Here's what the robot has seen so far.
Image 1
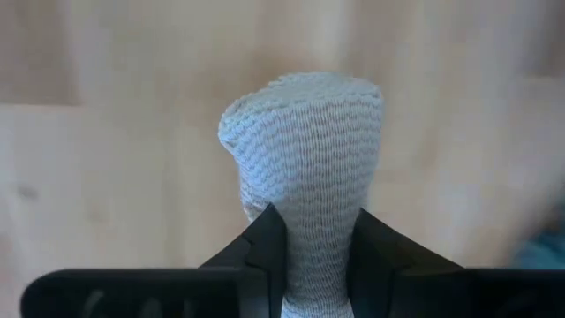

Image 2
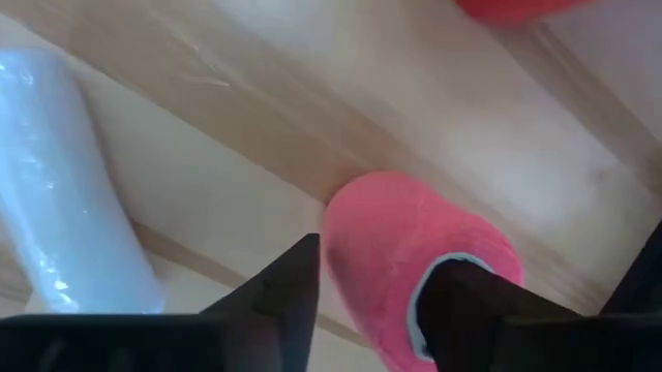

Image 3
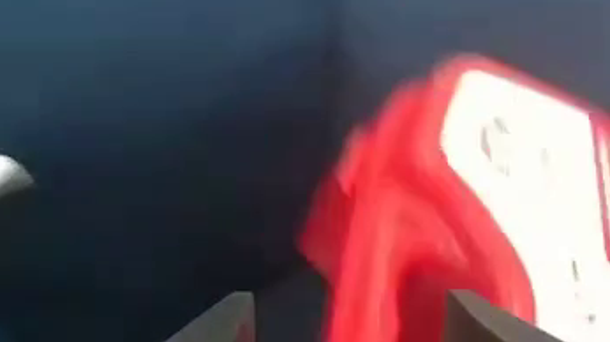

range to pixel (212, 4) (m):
0.267
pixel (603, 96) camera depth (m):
0.246
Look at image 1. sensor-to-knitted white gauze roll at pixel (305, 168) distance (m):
0.085
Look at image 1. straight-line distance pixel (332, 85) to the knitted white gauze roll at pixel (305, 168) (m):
0.028
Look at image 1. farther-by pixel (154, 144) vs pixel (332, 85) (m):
0.076
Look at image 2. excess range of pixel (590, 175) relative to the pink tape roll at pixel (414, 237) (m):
0.079
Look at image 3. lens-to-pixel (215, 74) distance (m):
0.282
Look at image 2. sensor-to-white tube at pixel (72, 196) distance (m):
0.088
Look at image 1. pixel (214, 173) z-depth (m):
0.182
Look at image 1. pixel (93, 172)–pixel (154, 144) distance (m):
0.039
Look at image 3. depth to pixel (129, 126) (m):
0.261
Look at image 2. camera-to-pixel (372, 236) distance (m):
0.096
